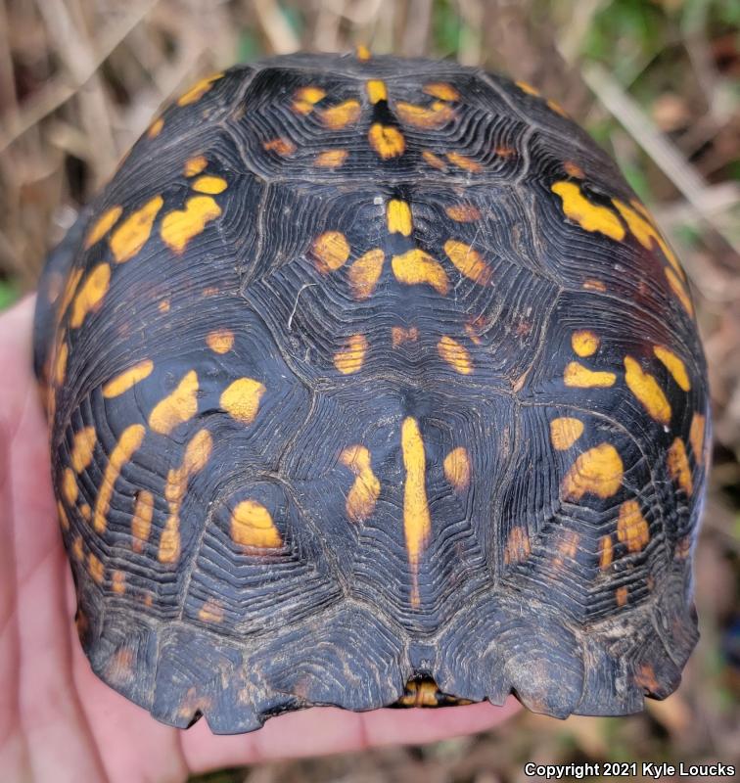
Operator: Point column 129, row 595 and the turtle shell near column 373, row 403: distance, in mm? Just the number.
Robot: 54
Operator: Point column 233, row 523 and point column 420, row 208: distance, in mm? Just the number.
Robot: 59
Operator: Quick one: depth of the turtle shell near column 373, row 403, in mm? Just the number.
Robot: 178
Operator: Tell me the distance from the camera to point column 420, row 208. (Unit: mm) Just the number.
Robot: 187
Operator: What's the camera depth reading for point column 129, row 595, in mm? Just the number.
Robot: 192
Operator: the depth at point column 233, row 523, in mm? Just the number.
Robot: 180
Operator: How far does the camera sit from point column 457, row 179, in mm? Just the number.
Robot: 192
